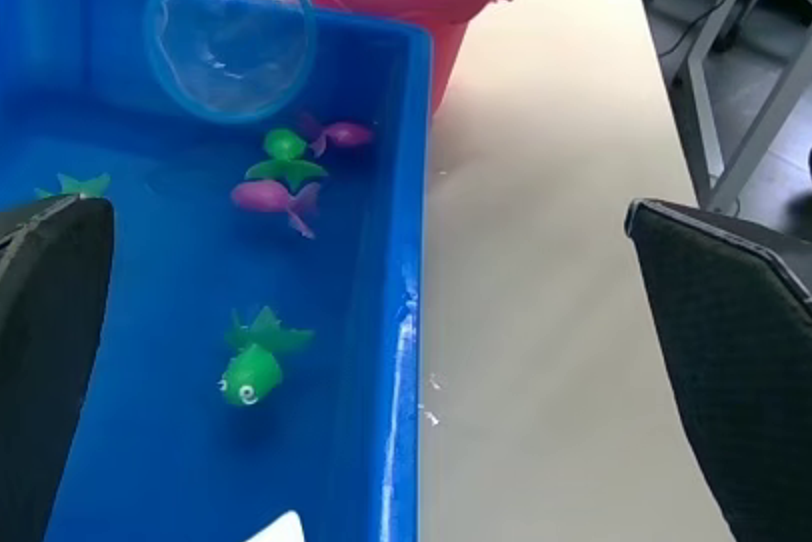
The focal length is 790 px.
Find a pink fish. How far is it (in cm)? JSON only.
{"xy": [257, 195], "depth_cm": 32.5}
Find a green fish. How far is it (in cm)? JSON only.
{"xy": [253, 375], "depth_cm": 24.7}
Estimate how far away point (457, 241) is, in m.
0.359
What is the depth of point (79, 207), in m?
0.088
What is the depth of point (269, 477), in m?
0.237
